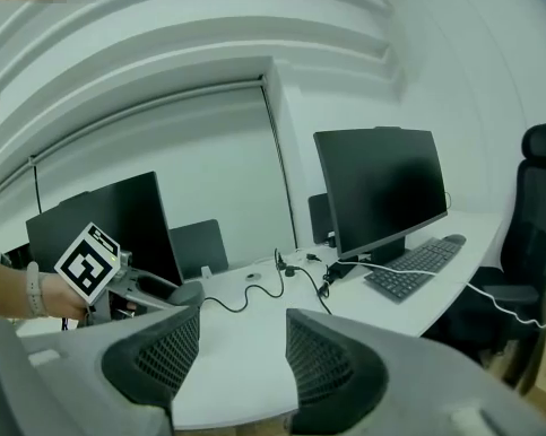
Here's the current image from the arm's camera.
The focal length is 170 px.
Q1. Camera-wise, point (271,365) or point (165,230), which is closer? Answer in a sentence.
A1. Between point (271,365) and point (165,230), the one that comes first in depth is point (271,365).

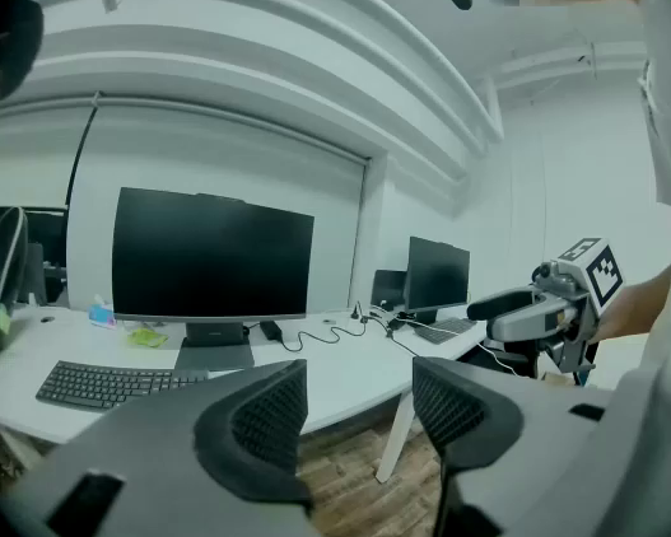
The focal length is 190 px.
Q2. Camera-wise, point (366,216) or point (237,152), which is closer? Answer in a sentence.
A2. Between point (366,216) and point (237,152), the one that comes first in depth is point (237,152).

